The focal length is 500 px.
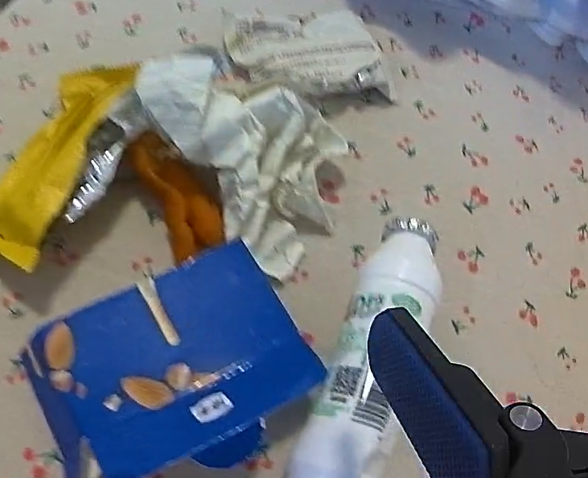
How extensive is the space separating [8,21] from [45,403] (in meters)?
0.255

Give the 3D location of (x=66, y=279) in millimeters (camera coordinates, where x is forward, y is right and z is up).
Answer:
(202, -99, -20)

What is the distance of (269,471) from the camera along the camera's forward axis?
18.3 centimetres

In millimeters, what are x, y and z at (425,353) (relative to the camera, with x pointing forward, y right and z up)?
(101, 28, -24)

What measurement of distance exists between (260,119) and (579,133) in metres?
0.236

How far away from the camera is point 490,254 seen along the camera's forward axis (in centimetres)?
24.6

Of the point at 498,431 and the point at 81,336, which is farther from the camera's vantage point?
the point at 81,336

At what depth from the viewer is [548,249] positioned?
0.254 metres

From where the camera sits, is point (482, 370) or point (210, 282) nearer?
point (210, 282)

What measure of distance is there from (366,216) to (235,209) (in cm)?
7.1

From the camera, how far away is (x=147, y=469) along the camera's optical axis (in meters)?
0.150

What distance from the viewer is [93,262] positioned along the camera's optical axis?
208 mm

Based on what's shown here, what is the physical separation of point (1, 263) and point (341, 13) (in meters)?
0.255

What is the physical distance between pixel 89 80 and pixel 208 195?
100 mm

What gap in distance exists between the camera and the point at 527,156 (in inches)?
11.13

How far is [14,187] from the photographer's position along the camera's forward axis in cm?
19.3

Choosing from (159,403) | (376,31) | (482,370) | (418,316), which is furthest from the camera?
(376,31)

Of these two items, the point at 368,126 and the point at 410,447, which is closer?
the point at 410,447

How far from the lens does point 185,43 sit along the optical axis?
28.0 cm

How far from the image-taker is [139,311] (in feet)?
0.591

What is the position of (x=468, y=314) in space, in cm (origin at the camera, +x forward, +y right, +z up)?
(22.9, 8.6, -3.7)

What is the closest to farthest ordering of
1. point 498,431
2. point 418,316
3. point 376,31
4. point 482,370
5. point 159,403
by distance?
point 498,431
point 159,403
point 418,316
point 482,370
point 376,31

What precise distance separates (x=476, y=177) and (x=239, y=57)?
15.4cm
